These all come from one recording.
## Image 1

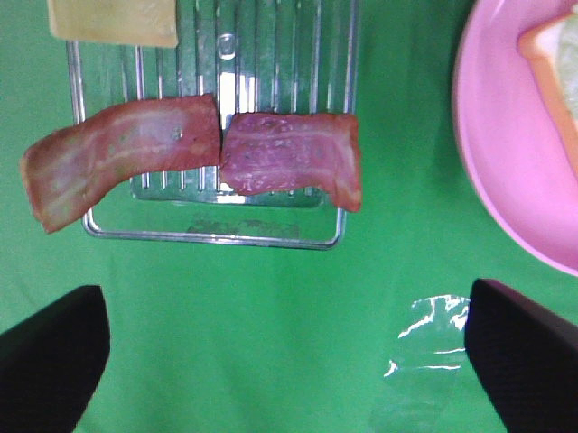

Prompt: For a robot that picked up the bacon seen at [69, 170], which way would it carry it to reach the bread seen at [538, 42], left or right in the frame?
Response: Right

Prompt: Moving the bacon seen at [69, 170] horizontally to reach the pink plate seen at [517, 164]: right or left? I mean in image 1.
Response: Right

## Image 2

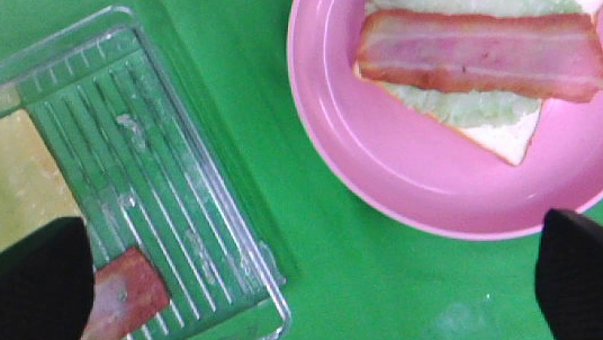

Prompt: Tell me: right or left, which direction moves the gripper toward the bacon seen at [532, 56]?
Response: Right

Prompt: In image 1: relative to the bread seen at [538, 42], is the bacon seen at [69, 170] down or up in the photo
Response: Down

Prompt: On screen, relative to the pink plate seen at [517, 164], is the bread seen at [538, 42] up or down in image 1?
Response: Up

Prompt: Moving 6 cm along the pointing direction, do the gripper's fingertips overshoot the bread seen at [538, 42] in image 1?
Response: No

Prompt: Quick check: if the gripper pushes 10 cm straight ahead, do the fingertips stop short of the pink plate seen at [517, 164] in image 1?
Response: Yes

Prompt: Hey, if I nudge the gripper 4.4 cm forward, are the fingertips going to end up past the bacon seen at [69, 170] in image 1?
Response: No

